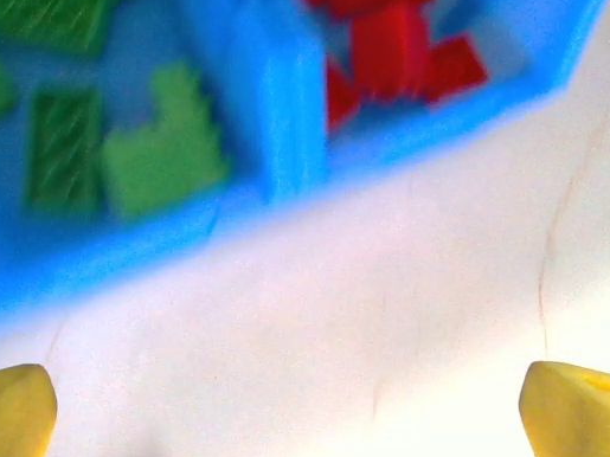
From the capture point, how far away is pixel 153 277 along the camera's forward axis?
0.239 metres

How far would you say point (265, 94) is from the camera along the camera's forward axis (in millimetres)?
159

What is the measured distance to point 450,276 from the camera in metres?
0.274

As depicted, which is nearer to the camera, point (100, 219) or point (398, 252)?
point (100, 219)

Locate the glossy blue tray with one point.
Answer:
(284, 109)

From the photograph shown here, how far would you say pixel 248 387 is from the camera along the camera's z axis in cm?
24.0

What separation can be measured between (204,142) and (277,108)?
0.221ft

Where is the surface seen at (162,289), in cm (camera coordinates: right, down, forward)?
(-7.4, 3.2, 23.9)

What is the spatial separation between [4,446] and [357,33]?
250mm

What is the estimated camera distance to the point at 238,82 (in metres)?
0.182

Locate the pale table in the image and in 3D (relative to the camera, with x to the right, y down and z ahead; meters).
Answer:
(397, 322), at (0.051, 0.052, 0.263)

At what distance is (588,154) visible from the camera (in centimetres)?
30.8

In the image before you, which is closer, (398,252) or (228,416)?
(228,416)

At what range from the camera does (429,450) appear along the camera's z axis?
25.5 centimetres

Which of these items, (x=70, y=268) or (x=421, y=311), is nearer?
(x=70, y=268)

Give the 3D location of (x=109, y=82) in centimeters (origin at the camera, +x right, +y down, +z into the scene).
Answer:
(-10.6, -7.9, 24.3)

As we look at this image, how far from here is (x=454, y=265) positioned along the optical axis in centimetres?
27.6

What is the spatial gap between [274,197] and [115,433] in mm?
140

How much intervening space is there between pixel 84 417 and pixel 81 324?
0.044 meters
